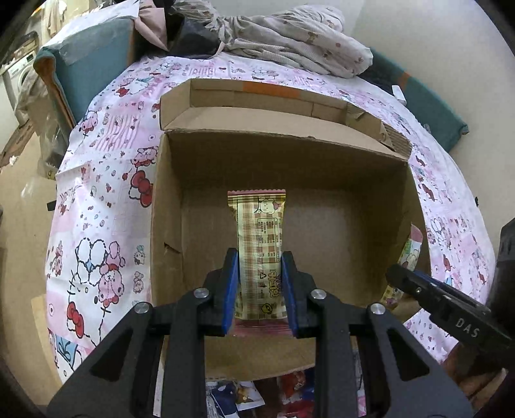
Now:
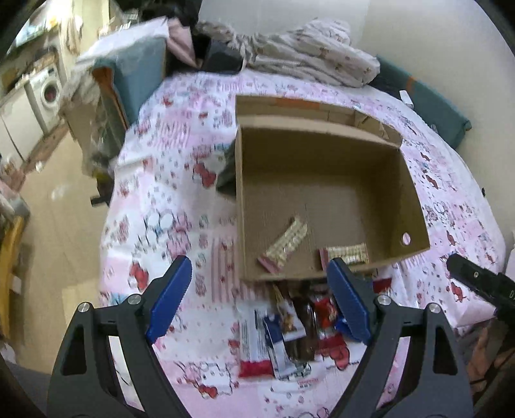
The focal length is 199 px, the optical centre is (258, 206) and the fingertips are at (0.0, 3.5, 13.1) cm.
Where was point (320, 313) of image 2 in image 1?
[285, 383]
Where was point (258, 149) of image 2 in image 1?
[199, 160]
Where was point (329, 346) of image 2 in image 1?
[295, 409]
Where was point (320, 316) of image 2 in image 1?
[284, 385]
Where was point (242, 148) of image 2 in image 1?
[171, 160]
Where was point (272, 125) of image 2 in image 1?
[217, 127]
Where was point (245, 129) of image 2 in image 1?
[173, 134]
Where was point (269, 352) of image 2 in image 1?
out of view
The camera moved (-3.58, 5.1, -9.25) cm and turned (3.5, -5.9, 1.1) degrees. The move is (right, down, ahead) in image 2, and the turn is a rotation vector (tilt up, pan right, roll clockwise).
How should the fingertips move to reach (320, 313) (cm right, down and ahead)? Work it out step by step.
Same point in image 1: (285, 383)
Lens distortion: too large to triangulate
Depth ≈ 21.9 cm
Right of the camera ≈ 7.9 cm
Down from the camera ≈ 13.8 cm
From the fingertips = (right, down, depth) - fingertips = (7.9, 13.8, 21.9) - (0.0, 3.5, 13.1) = (7.9, 10.3, 8.8) cm
Between the fingers? no
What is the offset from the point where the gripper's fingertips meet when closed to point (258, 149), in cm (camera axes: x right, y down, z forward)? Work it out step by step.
Same point in image 1: (199, 160)
Lens distortion: small
Without the rotation = (199, 160) rotated by (-3.5, 5.9, -1.1) degrees = (221, 175)
Shift in x = 221 - 258 = -37 px
Pixels from centre = 221 - 258 = -37 px
Depth = (focal length * move right - pixels from centre * move ahead) / shift = (199 * (-3.58) - (-37) * (-9.25)) / (-37) = (-712.42 - 342.25) / (-37) = -1054.67 / (-37) = 28.5 cm
Right of the camera ≈ -0.1 cm
Down from the camera ≈ -8.4 cm
From the fingertips = (right, down, depth) - fingertips = (-0.1, -8.4, 28.5) - (0.0, 3.5, 13.1) = (-0.1, -11.9, 15.4) cm
Between the fingers? no
